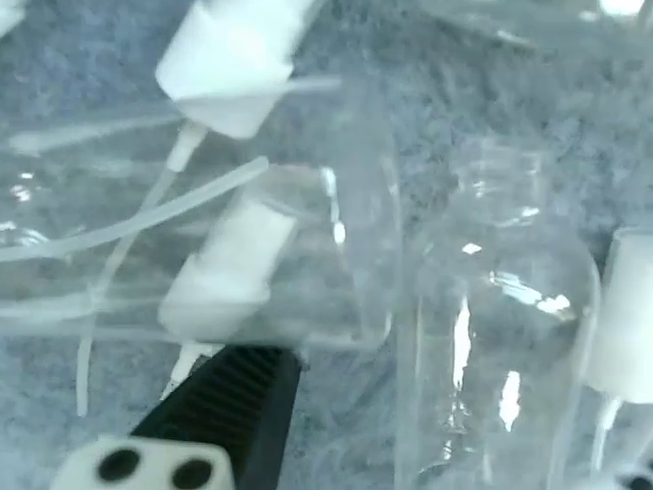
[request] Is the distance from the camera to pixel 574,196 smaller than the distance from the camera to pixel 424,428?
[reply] yes
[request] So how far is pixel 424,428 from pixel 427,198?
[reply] 77 millimetres
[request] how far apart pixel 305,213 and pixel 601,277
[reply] 85 millimetres
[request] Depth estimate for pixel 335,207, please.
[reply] 136 millimetres
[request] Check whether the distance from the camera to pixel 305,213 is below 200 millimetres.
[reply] yes
